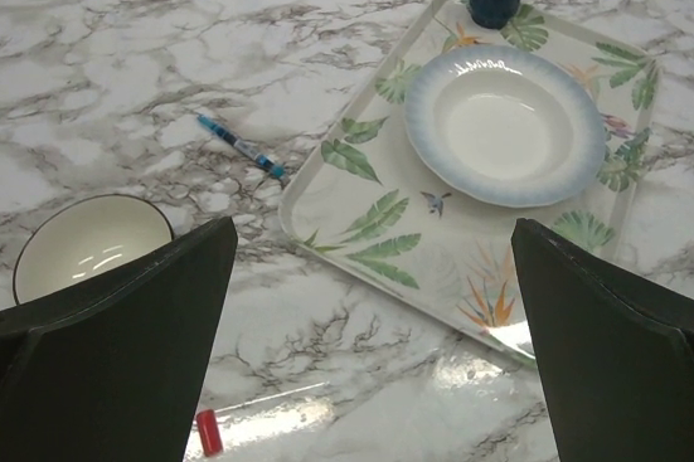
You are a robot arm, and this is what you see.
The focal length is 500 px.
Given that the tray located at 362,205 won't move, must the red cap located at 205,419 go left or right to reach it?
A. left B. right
B. right
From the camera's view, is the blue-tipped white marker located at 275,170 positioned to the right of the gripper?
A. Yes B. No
B. No
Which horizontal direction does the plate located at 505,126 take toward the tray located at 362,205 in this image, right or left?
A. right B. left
B. left
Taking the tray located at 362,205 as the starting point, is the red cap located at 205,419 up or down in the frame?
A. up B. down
B. down
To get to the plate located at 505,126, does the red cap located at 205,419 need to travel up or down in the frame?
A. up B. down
A. up
